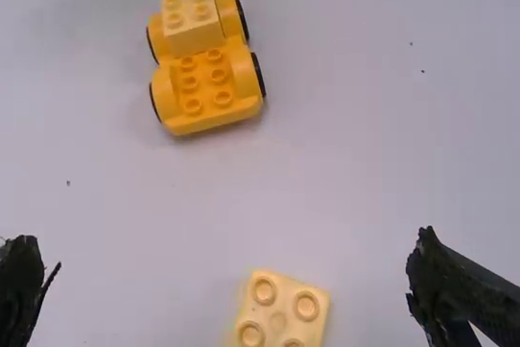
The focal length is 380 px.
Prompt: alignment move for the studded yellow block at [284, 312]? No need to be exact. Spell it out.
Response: Right by two centimetres, down by five centimetres.

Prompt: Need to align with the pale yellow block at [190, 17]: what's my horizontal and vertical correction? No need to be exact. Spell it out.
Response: Left by two centimetres, up by three centimetres.

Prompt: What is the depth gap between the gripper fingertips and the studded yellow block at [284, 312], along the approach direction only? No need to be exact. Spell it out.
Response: Two centimetres.

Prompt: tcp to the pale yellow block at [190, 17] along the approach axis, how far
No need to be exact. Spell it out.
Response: Fourteen centimetres.

